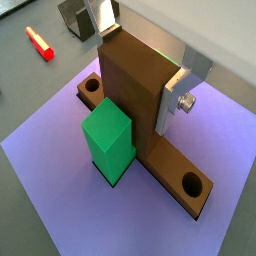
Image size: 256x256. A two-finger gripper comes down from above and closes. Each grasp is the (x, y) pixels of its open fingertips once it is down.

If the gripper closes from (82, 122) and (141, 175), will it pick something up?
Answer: Yes

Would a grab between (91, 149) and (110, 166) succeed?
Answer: No

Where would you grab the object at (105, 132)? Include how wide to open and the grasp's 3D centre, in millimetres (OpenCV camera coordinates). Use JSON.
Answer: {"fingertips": [[98, 205], [126, 104]], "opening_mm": 85, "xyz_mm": [-10, 14, 153]}

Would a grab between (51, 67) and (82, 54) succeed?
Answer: No

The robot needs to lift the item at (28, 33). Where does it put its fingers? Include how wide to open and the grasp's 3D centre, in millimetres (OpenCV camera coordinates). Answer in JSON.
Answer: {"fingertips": [[30, 51], [46, 40]], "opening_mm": 39, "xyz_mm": [-196, -141, 351]}

